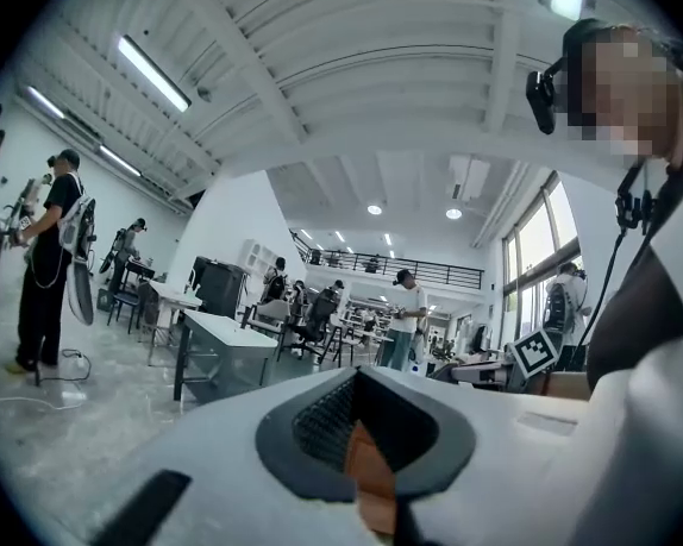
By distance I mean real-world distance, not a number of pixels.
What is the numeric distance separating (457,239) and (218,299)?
7.282 m

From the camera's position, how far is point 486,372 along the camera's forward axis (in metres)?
0.252

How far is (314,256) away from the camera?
7.445 m

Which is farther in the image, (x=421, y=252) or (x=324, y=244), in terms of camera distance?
(x=324, y=244)

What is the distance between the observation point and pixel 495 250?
4774mm

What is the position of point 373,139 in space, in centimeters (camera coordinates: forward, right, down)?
(145.8, 27.9, -125.5)

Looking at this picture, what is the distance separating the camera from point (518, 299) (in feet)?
11.029

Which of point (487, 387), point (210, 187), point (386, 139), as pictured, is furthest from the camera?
point (210, 187)

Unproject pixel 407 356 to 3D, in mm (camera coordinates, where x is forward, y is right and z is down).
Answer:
(1978, 796, 1015)

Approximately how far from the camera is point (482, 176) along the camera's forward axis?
3.617 m

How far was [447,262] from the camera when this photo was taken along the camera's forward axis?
6.032 m

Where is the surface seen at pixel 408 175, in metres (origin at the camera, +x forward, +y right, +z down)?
(5.055, 2.072, -3.089)

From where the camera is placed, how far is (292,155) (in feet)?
6.076

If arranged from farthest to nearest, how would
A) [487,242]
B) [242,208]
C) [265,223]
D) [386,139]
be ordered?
[487,242]
[265,223]
[242,208]
[386,139]

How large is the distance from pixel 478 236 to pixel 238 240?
718.3 centimetres

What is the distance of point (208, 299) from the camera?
2.208m

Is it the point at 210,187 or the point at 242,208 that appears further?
the point at 242,208

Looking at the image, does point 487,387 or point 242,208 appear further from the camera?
point 242,208

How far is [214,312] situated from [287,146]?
2.300 m

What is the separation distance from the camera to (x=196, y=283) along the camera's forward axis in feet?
7.357

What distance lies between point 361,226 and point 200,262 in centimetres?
587.5

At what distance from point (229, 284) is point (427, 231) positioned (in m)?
6.557

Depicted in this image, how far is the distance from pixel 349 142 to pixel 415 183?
184.10 inches
